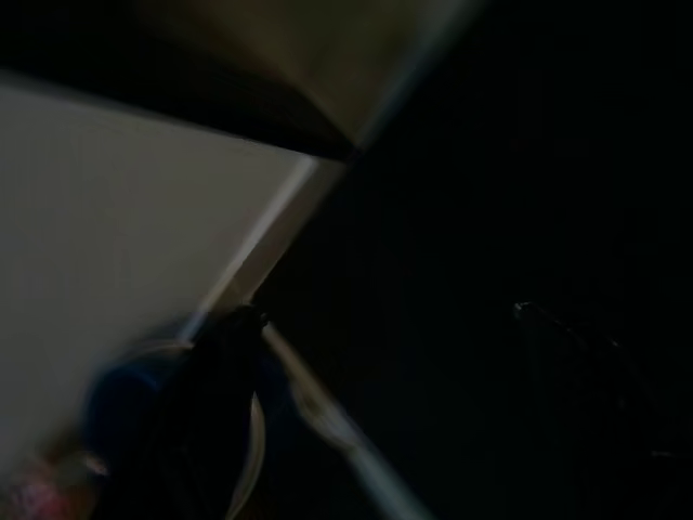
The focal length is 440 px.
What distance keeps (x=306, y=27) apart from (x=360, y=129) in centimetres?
19.7

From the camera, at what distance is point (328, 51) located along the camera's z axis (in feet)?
2.621

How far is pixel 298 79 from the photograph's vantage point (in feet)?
2.554

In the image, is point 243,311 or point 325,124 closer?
point 243,311

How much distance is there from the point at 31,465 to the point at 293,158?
773 mm

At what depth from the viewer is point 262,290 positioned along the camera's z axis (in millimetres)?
968

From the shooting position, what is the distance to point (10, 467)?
831 mm

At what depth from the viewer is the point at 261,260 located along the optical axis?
905 millimetres

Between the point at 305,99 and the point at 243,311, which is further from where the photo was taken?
the point at 305,99

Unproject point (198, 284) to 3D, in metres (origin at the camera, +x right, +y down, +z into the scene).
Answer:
(-0.290, 0.053, 0.827)

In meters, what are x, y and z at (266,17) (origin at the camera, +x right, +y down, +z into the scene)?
(-0.147, -0.407, 0.751)

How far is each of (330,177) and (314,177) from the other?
51 mm

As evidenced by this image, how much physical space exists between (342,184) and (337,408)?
44.1 centimetres

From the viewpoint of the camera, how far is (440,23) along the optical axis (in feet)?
2.579

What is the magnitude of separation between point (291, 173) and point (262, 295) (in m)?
0.306

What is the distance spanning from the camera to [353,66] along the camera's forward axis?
82.4 centimetres

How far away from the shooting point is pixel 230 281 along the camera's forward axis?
889mm

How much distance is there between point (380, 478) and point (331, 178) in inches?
22.83

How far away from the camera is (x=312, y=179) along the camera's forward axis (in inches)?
32.48

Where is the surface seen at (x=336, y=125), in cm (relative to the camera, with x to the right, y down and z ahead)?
(-3.1, -24.5, 82.5)

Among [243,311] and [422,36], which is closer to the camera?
[243,311]
